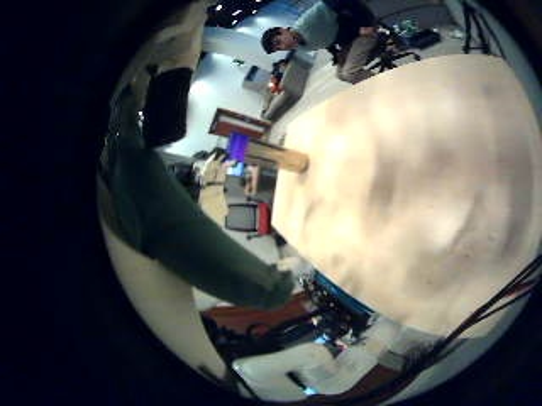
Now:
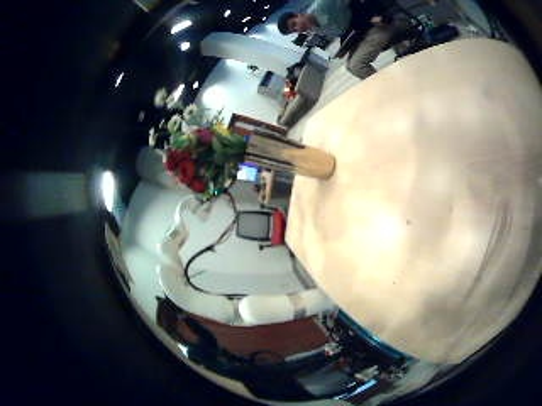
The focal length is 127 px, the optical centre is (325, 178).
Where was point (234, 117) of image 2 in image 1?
[219, 112]
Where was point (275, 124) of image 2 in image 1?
[259, 118]
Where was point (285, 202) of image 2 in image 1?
[270, 194]
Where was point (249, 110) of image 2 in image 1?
[234, 105]
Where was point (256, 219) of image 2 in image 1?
[243, 211]
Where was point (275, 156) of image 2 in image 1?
[266, 157]
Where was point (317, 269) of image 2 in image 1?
[297, 240]
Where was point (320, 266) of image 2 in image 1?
[299, 236]
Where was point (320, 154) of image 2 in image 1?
[298, 154]
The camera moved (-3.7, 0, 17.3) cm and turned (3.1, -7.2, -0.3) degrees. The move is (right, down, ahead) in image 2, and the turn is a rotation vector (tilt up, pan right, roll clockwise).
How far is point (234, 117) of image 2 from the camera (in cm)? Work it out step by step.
Same point in image 1: (219, 112)
Lens distortion: too large to triangulate
Depth ~ 295.9 cm
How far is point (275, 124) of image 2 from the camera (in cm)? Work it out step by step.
Same point in image 1: (259, 118)
Lens distortion: too large to triangulate
Depth ~ 362.4 cm
